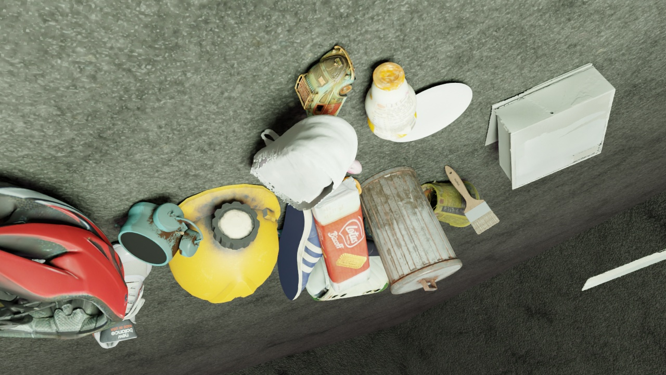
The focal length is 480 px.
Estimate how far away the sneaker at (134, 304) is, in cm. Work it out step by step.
Edge pixels: (127, 251), (105, 348)
Real size across the view: about 16.4 cm
Apparent size = sqrt((127 - 105)^2 + (348 - 251)^2) = 99 px
Depth = focal length * real size / apparent size = 480 * 16.4 / 99 = 79.5 cm
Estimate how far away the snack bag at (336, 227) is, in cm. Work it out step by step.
Edge pixels: (333, 189), (357, 284)
Real size across the view: about 16.3 cm
Apparent size = sqrt((357 - 333)^2 + (284 - 189)^2) = 98 px
Depth = focal length * real size / apparent size = 480 * 16.3 / 98 = 79.8 cm
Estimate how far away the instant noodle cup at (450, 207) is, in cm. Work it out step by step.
Edge pixels: (427, 198), (480, 198)
Real size across the view: about 11.0 cm
Apparent size = 480 - 427 = 53 px
Depth = focal length * real size / apparent size = 480 * 11.0 / 53 = 99.6 cm
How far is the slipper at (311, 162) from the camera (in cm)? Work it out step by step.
Edge pixels: (251, 165), (360, 165)
Real size across the view: about 13.1 cm
Apparent size = 360 - 251 = 109 px
Depth = focal length * real size / apparent size = 480 * 13.1 / 109 = 57.7 cm
